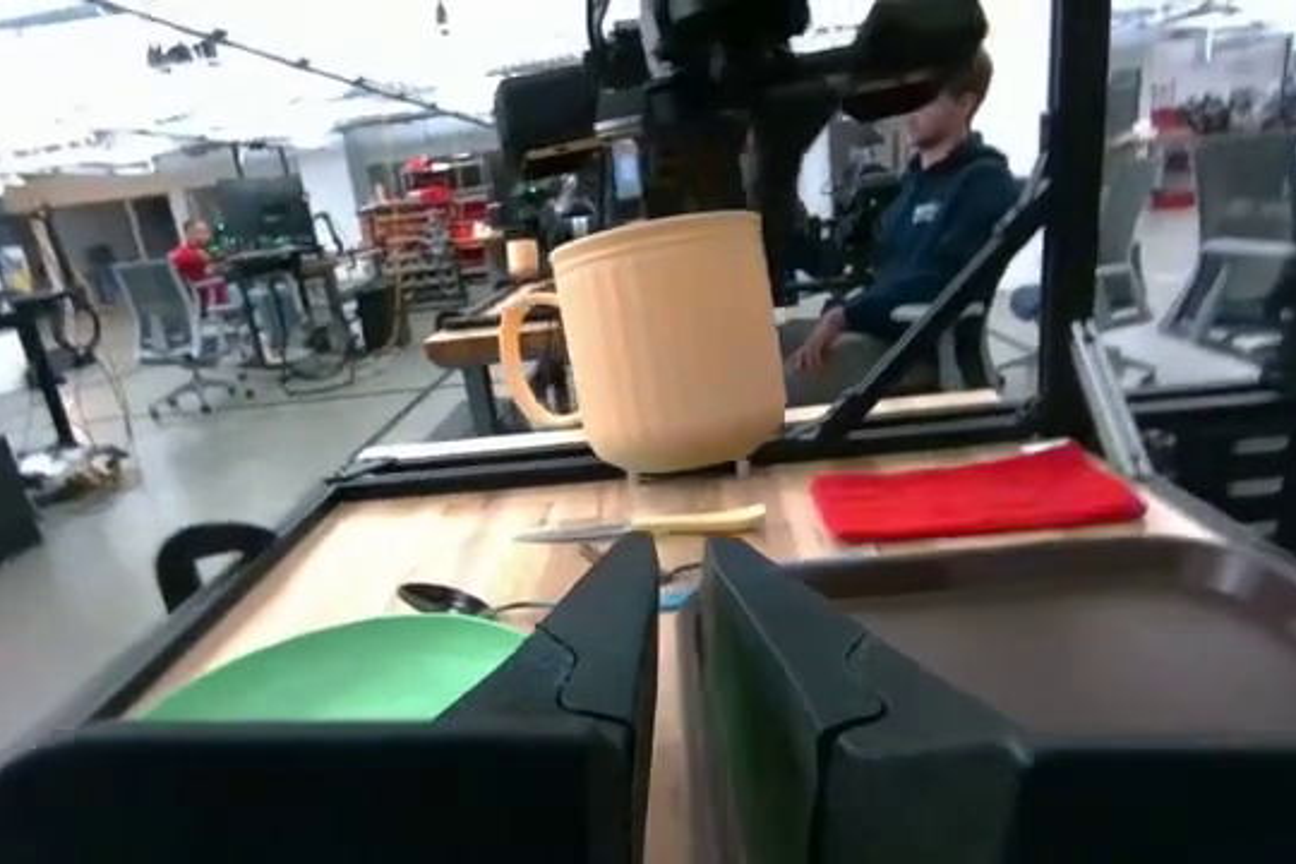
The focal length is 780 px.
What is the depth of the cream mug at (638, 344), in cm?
28.5
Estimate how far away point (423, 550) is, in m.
0.681
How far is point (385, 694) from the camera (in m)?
0.464
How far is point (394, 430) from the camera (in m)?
4.071
